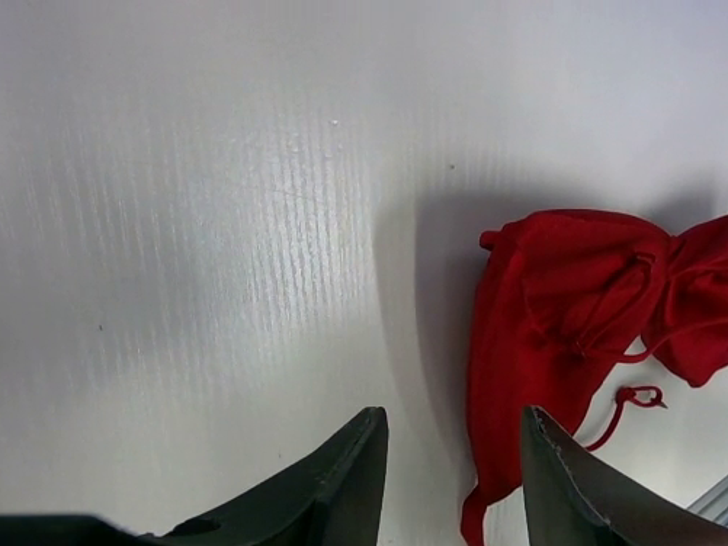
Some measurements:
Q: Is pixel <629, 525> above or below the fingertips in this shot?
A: below
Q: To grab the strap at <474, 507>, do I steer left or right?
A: right
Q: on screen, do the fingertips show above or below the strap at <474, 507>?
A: above
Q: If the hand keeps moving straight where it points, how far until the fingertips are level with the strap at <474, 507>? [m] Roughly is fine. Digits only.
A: 0.04
